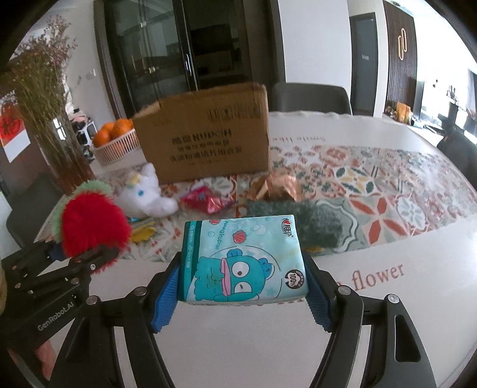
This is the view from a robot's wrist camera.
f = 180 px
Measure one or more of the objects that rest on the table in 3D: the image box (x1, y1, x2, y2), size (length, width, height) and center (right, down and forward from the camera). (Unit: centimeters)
1. pink candy wrapper: [181, 186, 235, 215], [7.0, 4.5, 3.1], [-4.9, 1.1, 28.3] cm

